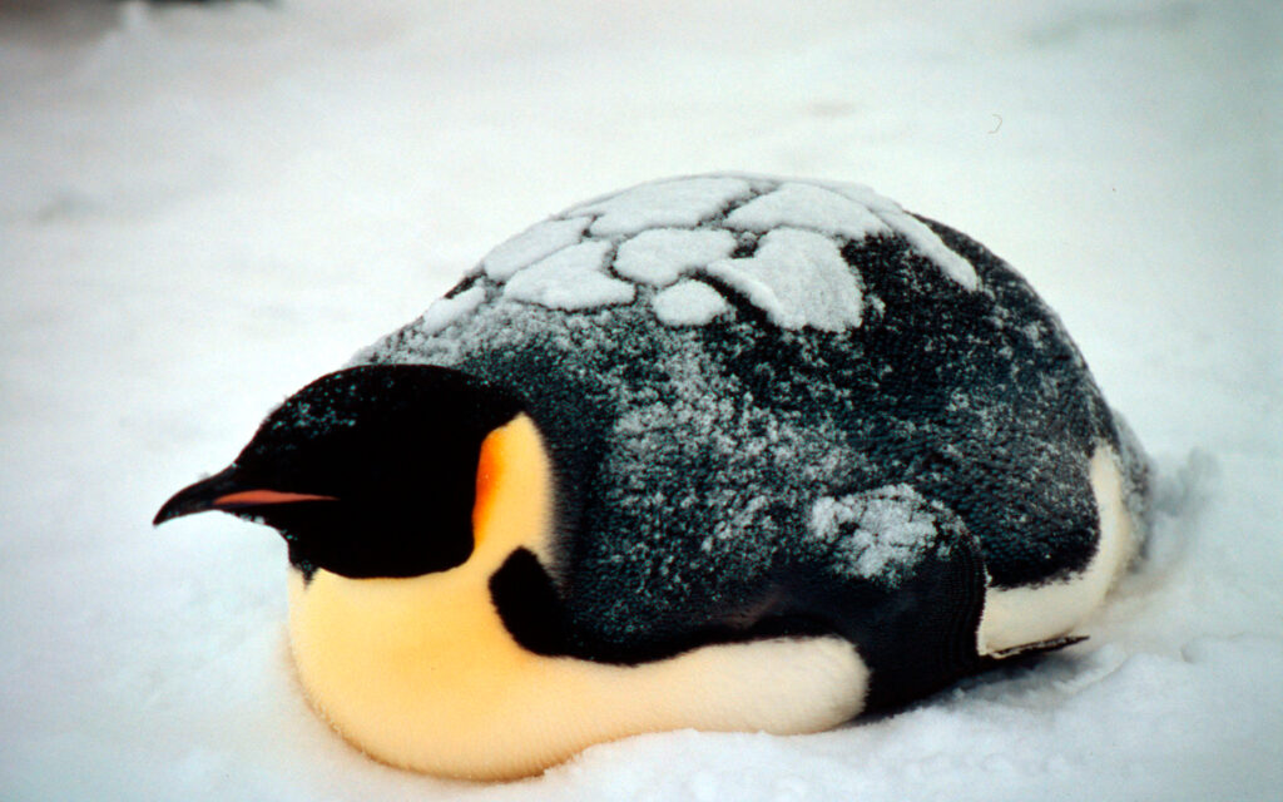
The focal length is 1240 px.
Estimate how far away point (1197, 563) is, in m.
1.18
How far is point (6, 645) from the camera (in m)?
1.13
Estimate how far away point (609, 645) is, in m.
0.92
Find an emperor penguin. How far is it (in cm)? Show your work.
Pixel: (687, 483)
Opposite edges: (155, 521), (1110, 414)
Apparent size = √((1110 − 155)² + (521 − 414)²) = 961 px
Real size ≈ 74.0 cm
Distance from the camera = focal length × real size / apparent size = 1240 × 74.0 / 961 = 95.5 cm
